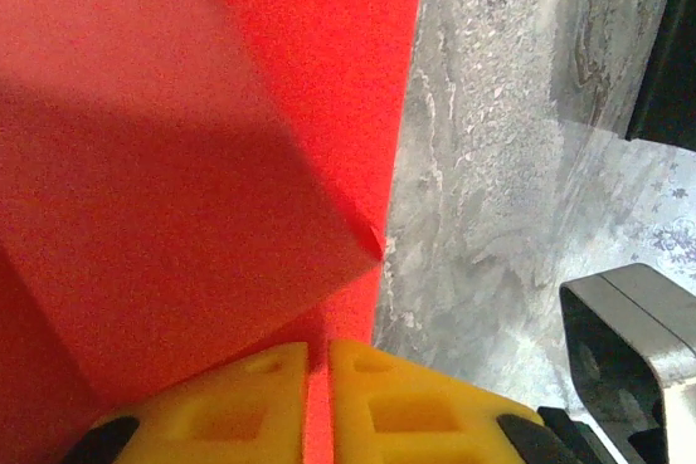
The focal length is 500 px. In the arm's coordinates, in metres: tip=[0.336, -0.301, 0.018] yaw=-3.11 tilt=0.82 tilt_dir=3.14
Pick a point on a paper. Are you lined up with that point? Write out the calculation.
Paper: pixel (149, 132)
Going straight down, the gripper lands at: (300, 357)
Gap right in the picture ≈ -0.025 m
Gap up in the picture ≈ 0.055 m
Picture right, in the arm's axes = (cos(yaw), sin(yaw)) = (cos(-3.11), sin(-3.11)) = (-1.000, -0.032)
Picture up, in the arm's axes = (-sin(yaw), cos(yaw)) = (0.032, -1.000)
Move = gap right × picture right + gap up × picture up = -0.025 × (-1.000, -0.032) + 0.055 × (0.032, -1.000) = (0.027, -0.054) m
Target = tip + move = (0.336, -0.301) + (0.027, -0.054) = (0.363, -0.355) m
Distance to move = √(0.027² + (-0.054)²) = 0.060 m
Lined up (within 0.02 m)? 0.060 ≥ 0.02, so no
